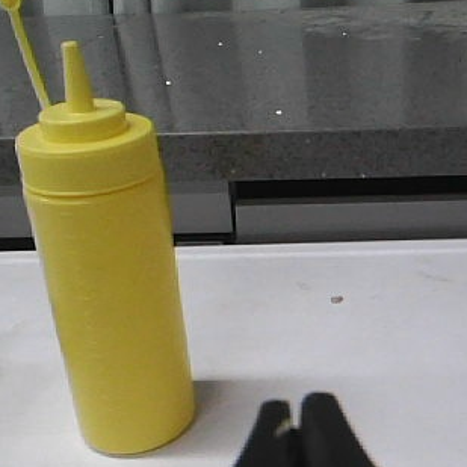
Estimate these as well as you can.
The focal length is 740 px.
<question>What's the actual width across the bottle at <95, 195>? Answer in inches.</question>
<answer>Around 2.3in.</answer>
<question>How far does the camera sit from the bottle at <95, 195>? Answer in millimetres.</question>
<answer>Around 319mm.</answer>
